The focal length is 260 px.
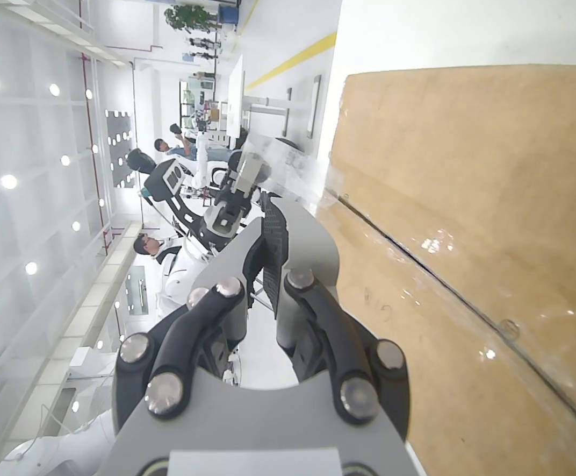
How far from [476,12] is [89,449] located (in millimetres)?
931

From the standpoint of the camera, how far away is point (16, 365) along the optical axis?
4244 mm

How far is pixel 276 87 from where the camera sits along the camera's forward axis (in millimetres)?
2880

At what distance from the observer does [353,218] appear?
0.817ft

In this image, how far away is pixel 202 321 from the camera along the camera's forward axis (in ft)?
0.231

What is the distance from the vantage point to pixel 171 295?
40.8 cm

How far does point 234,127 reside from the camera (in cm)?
210.5

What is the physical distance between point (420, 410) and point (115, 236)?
8.269 metres

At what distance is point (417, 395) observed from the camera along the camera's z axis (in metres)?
0.178

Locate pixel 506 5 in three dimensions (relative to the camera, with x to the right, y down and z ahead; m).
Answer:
(0.230, -0.239, 0.237)

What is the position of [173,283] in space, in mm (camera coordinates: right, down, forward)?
(-187, 74, 404)

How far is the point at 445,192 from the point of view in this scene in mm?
153

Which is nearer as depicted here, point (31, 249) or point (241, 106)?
point (241, 106)

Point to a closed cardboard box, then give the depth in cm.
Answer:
[471, 186], 13.7 cm

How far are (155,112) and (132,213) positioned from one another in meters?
2.789

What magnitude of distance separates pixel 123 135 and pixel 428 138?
25.505 ft

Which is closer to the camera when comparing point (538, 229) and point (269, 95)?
point (538, 229)

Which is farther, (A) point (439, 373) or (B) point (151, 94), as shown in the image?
(B) point (151, 94)
